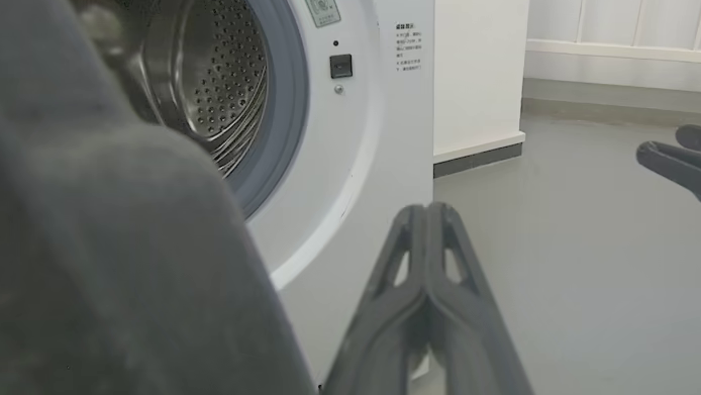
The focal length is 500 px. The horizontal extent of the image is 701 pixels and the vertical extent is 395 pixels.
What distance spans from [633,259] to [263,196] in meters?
0.784

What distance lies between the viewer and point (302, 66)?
474 mm

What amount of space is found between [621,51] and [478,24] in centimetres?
78.7

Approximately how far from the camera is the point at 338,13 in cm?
46.6

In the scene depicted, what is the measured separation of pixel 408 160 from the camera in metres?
0.542

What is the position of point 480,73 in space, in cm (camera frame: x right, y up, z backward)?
(33.0, 32.2, -123.3)

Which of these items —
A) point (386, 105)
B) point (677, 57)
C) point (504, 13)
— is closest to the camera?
point (386, 105)

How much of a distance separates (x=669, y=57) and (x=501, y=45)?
767 mm

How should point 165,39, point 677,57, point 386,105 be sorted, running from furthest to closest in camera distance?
point 677,57, point 165,39, point 386,105

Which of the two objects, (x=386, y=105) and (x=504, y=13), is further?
(x=504, y=13)

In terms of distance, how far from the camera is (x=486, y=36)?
47.02 inches

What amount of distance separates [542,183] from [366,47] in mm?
900

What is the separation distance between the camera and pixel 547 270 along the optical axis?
92.9 centimetres

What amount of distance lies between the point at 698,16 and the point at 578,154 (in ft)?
2.156

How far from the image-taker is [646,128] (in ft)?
4.800

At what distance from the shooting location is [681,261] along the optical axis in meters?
0.902

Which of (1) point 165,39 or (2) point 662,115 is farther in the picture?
(2) point 662,115

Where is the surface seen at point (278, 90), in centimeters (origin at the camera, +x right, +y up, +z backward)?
(-6.5, 10.0, -47.8)

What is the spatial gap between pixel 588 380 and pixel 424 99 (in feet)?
1.644

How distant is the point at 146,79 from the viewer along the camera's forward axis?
79.1cm

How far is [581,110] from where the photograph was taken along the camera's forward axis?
1.651m

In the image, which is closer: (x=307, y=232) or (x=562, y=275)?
(x=307, y=232)

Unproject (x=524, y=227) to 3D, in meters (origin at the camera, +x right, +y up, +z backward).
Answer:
(0.387, -0.068, -1.065)
